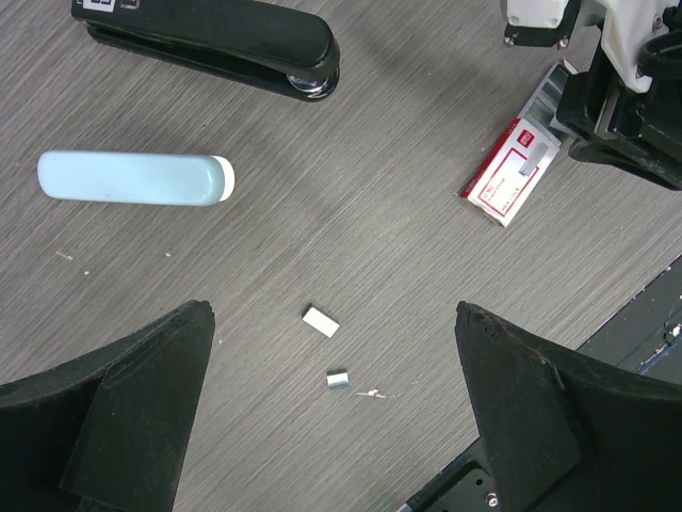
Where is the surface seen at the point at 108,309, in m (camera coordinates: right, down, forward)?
(-0.163, 0.036, 0.290)

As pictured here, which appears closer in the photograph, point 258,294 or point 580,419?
point 580,419

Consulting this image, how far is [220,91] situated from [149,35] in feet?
0.181

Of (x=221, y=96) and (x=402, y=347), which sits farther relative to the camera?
(x=402, y=347)

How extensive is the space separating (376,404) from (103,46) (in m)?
0.314

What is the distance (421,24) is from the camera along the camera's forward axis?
278 mm

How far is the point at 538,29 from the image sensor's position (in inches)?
6.34

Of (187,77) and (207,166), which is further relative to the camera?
(187,77)

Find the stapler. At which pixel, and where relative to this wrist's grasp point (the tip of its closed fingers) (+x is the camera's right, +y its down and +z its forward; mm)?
(213, 37), offset (-62, -131, 63)

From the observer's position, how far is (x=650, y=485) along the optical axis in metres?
0.061

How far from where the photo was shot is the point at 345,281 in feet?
1.016

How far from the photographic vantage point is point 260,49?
0.690 feet

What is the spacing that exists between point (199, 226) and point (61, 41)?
0.137m

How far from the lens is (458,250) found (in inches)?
12.46

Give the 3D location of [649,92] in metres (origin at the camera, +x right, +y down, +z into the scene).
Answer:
(0.128, -0.069, 0.172)

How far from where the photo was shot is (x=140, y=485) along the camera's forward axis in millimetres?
94

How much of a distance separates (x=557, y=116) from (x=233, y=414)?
0.291 metres

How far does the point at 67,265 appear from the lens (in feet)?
0.918
